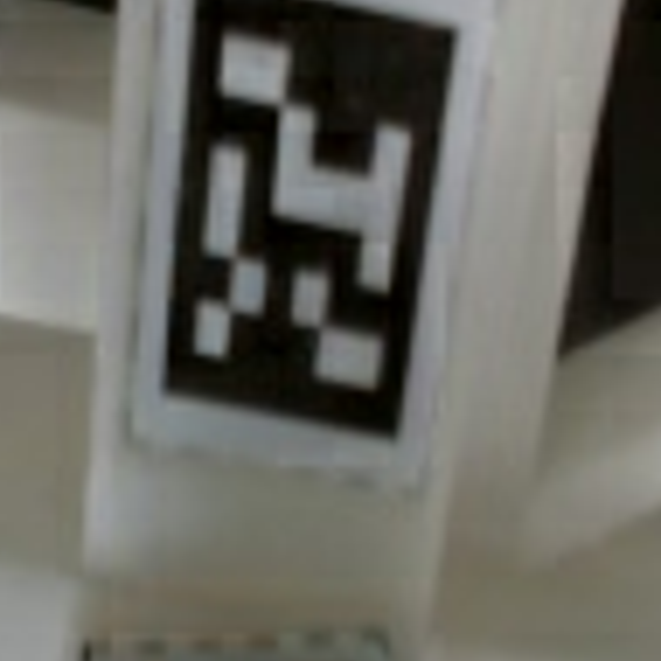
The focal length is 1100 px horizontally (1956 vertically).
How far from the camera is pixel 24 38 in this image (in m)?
0.18

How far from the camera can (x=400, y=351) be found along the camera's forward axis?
0.09 meters

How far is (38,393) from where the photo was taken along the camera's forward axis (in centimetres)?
11.0

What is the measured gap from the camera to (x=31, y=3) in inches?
7.28

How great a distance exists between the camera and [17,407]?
0.11 metres

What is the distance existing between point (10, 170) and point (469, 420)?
9.2 centimetres

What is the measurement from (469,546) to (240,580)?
2.4 cm

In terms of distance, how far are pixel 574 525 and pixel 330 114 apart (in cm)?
3.8

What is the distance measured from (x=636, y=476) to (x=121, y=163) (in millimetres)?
54

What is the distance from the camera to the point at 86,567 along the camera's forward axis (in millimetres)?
93

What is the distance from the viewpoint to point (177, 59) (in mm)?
85

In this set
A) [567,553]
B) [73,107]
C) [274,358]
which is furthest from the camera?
[73,107]

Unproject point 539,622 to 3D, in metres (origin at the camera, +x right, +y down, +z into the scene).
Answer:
(0.019, 0.016, 0.106)

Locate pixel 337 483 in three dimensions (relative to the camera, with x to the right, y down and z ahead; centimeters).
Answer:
(0.1, 0.7, 9.5)

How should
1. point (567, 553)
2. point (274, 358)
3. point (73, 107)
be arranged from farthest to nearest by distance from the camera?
point (73, 107), point (567, 553), point (274, 358)

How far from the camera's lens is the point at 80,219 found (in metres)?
0.17

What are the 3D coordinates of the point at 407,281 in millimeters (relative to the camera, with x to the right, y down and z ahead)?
(6, -2, 92)

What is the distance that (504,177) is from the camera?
92 millimetres

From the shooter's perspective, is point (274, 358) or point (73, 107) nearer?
point (274, 358)

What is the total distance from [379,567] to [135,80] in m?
0.03

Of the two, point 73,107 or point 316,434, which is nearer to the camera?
point 316,434

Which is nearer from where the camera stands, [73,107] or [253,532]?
[253,532]
